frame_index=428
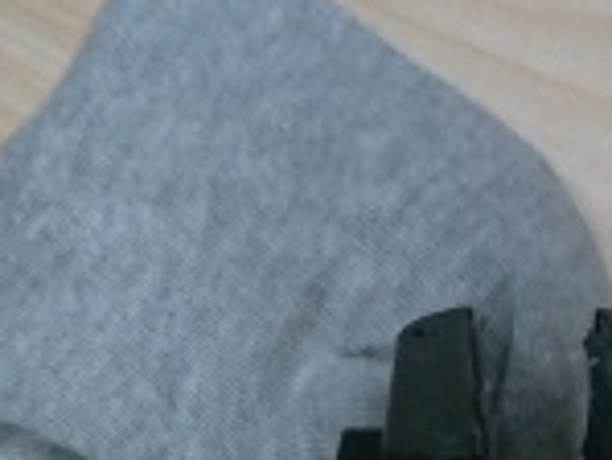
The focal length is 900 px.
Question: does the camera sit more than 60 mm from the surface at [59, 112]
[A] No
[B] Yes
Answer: B

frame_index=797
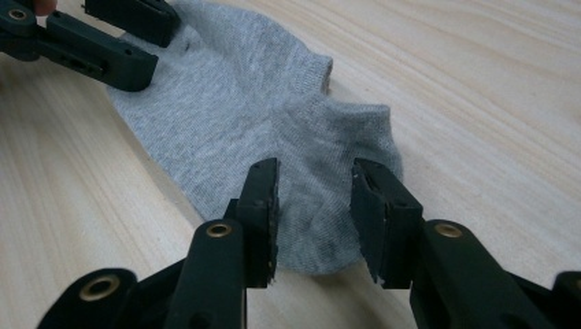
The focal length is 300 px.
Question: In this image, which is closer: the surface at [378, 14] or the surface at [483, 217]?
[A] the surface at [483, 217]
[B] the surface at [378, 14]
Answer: A

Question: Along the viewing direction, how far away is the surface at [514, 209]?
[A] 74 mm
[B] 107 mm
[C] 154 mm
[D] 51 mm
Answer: B

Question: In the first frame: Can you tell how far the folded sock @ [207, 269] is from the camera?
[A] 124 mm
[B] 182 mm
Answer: A

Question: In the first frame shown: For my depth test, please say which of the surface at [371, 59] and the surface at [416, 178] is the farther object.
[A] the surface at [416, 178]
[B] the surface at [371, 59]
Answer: B

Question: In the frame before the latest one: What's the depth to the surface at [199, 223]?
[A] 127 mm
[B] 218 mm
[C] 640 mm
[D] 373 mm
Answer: A

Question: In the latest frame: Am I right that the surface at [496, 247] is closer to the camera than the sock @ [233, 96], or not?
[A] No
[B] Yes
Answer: B

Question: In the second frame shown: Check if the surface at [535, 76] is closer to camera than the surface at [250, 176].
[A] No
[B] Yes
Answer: A

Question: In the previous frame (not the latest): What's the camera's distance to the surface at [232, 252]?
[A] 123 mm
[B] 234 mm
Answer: A

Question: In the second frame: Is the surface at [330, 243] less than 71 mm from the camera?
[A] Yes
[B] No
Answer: B

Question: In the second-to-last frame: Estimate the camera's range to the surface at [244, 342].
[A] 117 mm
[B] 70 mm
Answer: A

